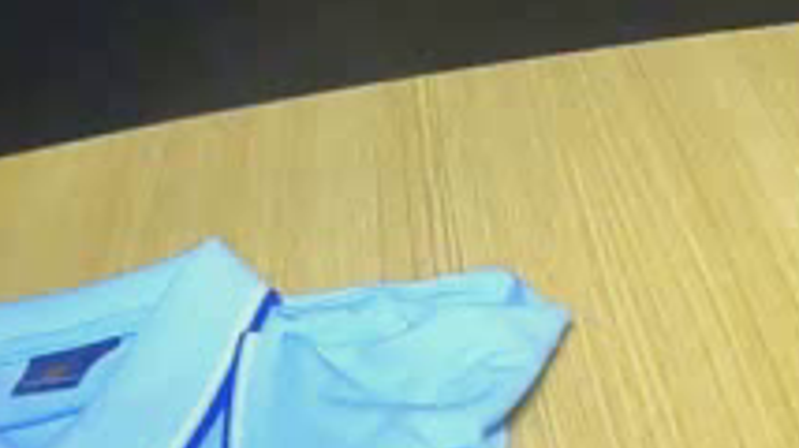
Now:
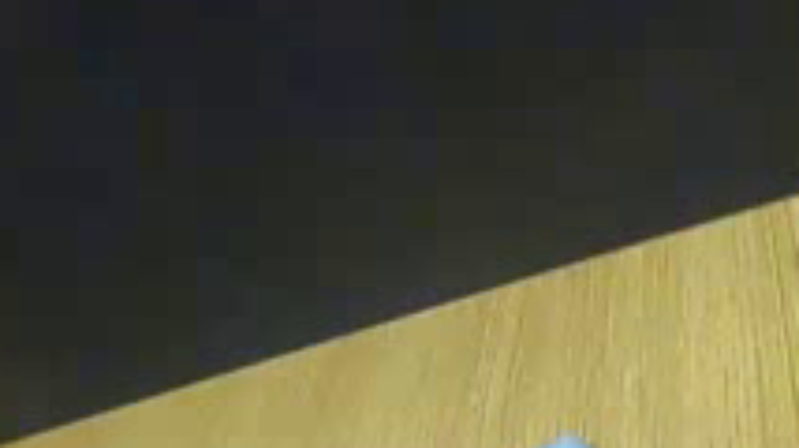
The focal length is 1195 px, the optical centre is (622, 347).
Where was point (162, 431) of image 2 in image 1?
out of view
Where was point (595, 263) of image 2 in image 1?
[230, 118]
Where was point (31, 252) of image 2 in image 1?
out of view
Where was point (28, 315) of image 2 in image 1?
out of view
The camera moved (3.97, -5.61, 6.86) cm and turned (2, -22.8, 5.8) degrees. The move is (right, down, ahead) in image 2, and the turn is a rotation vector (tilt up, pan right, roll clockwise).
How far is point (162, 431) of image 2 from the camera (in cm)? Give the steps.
In image 1: out of view, so can't triangulate
Estimated depth: about 55.7 cm
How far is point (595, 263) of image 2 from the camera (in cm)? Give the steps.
In image 1: (230, 118)
Lens distortion: too large to triangulate
Estimated depth: about 52.1 cm
